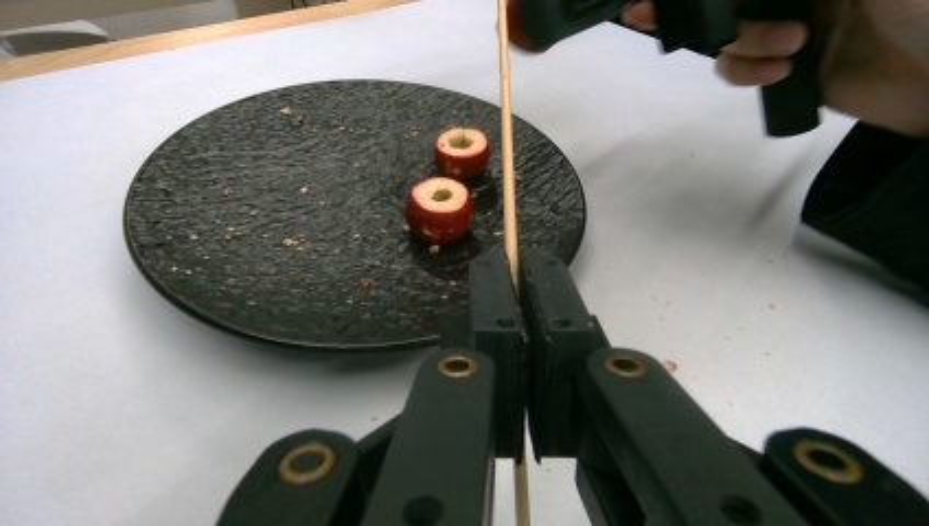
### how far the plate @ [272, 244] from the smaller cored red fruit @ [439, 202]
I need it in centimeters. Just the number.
7.4

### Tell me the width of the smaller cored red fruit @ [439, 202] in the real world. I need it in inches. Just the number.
1.1

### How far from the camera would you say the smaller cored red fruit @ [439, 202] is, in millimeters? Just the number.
210

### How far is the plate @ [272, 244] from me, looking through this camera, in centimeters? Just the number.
20.5

